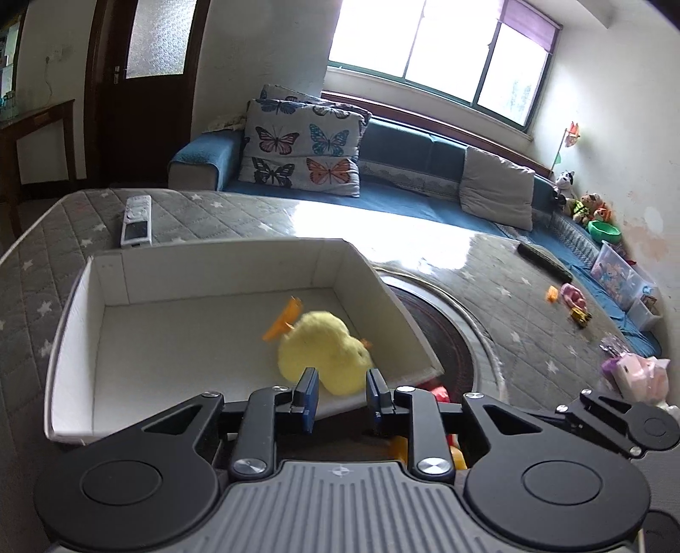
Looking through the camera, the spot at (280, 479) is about 2.2 inches away.
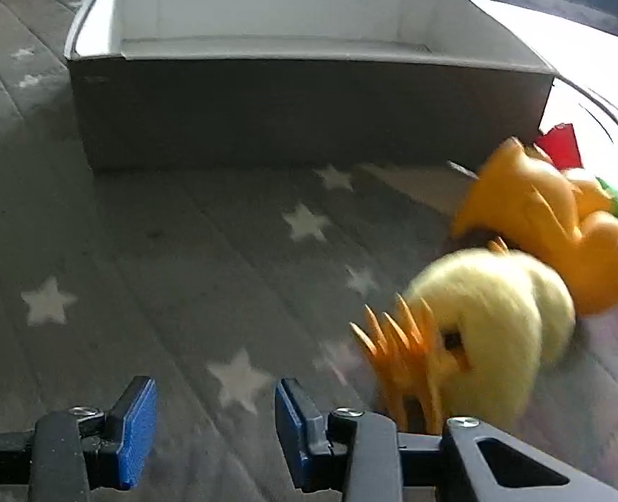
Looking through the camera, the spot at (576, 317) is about 9.1 inches away.
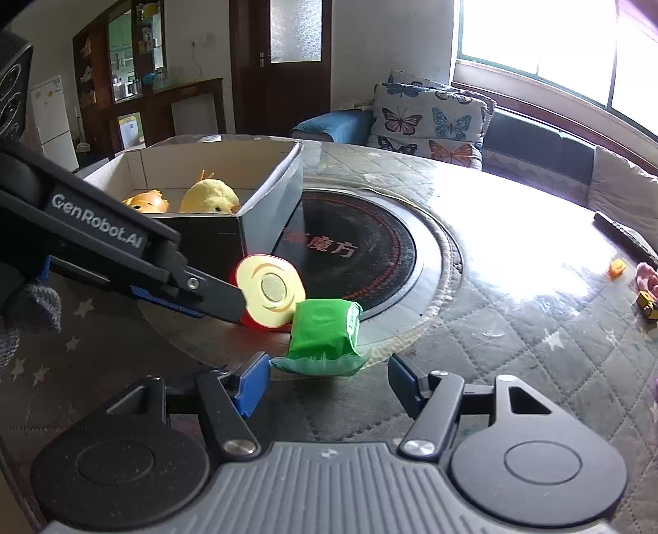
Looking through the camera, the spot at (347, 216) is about 13.7 inches away.
